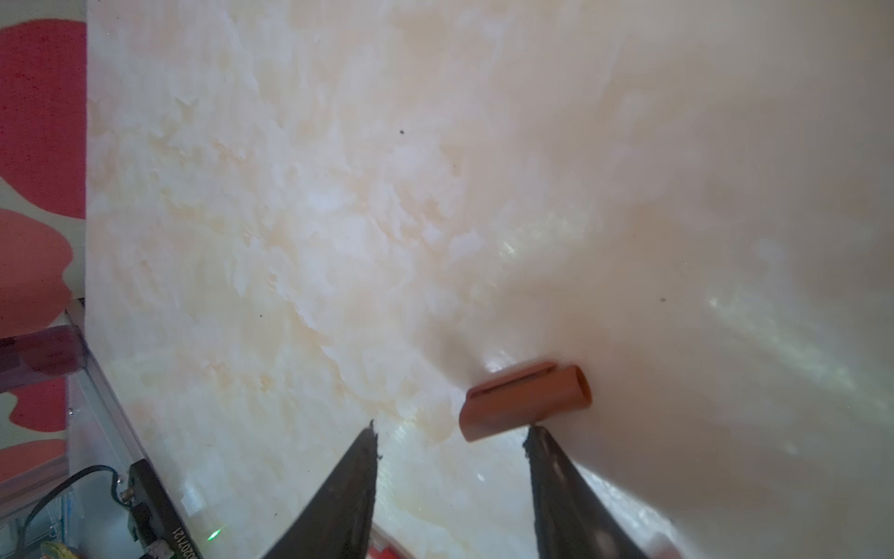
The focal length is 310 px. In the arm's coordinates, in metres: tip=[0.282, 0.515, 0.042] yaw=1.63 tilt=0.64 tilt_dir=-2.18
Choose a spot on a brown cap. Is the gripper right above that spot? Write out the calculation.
Brown cap: pixel (525, 401)
Spot straight below the gripper: (466, 423)
Offset right in the picture ≈ 0.020 m
Offset up in the picture ≈ 0.012 m
Picture right, in the arm's axes = (cos(yaw), sin(yaw)) = (cos(1.63), sin(1.63)) = (-0.059, 0.998)
Picture up, in the arm's axes = (-sin(yaw), cos(yaw)) = (-0.998, -0.059)
Move = offset right × picture right + offset up × picture up = 0.020 × (-0.059, 0.998) + 0.012 × (-0.998, -0.059) = (-0.013, 0.019) m
New position = tip + move = (0.282, 0.515) + (-0.013, 0.019) = (0.269, 0.534) m
Distance to move = √((-0.013)² + 0.019²) = 0.023 m
Lined up (within 0.02 m)? 0.023 ≥ 0.02, so no
